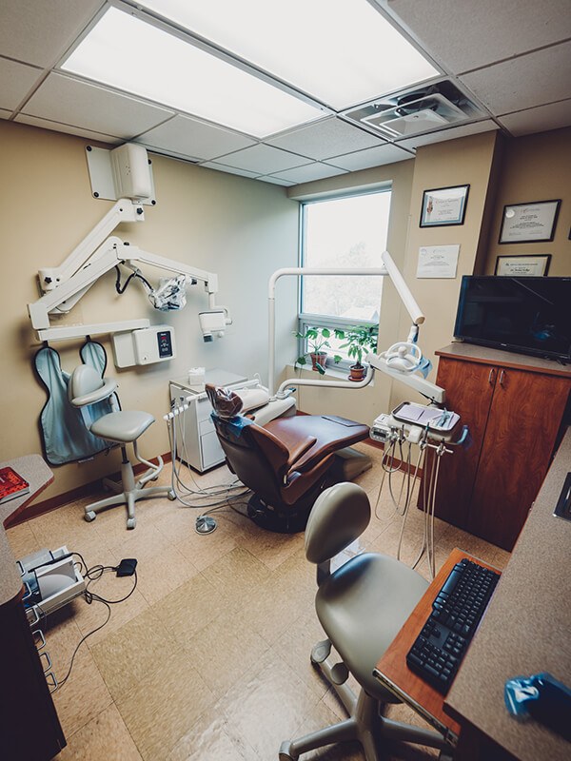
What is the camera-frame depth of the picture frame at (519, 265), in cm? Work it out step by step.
Edge pixels: (495, 266), (549, 266)
Real size across the line of sight: about 34.7 cm
Apparent size = 549 - 495 = 54 px
Focal length: about 360 px
Depth = focal length * real size / apparent size = 360 * 34.7 / 54 = 231.3 cm
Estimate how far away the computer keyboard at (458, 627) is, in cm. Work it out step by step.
Edge pixels: (480, 565), (424, 682)
Real size across the line of sight: about 34.1 cm
Apparent size = sqrt((480 - 424)^2 + (682 - 565)^2) = 130 px
Depth = focal length * real size / apparent size = 360 * 34.1 / 130 = 94.4 cm
